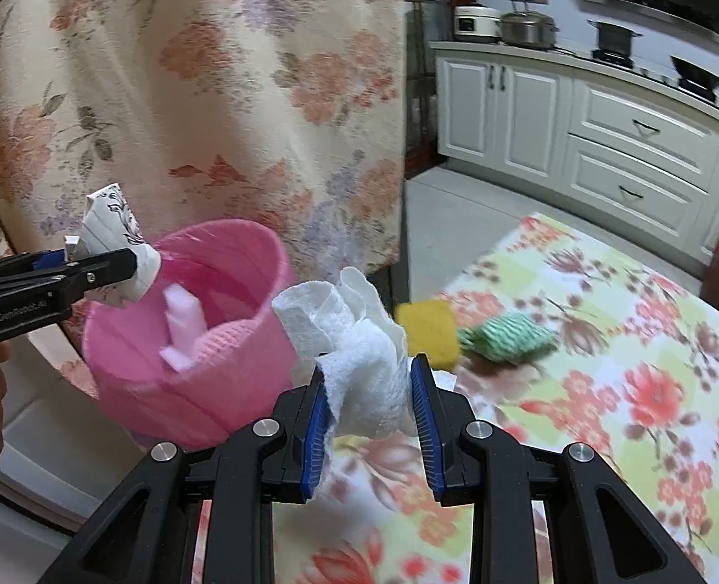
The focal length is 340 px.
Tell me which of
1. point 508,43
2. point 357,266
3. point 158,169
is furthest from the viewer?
point 508,43

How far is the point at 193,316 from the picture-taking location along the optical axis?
0.376 m

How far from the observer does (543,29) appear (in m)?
1.090

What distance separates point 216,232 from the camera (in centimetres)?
37.7

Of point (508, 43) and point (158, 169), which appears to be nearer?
point (158, 169)

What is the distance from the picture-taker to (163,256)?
365mm

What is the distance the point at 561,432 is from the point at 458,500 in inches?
8.55

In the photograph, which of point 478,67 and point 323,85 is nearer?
point 323,85

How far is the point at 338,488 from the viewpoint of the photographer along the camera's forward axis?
219 millimetres

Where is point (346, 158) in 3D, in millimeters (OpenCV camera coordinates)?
(-22, -212, 508)

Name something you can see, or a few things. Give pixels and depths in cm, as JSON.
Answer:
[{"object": "tissue", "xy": [359, 354], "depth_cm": 10.6}]

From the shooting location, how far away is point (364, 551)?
0.181 m

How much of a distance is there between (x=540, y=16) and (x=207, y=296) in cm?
185.7

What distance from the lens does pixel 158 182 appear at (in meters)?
0.344

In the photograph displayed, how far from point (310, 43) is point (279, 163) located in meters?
0.179

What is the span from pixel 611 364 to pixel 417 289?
0.984 meters

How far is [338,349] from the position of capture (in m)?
0.111

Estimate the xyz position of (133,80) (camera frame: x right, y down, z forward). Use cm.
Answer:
(-25.4, -23.1, 25.7)
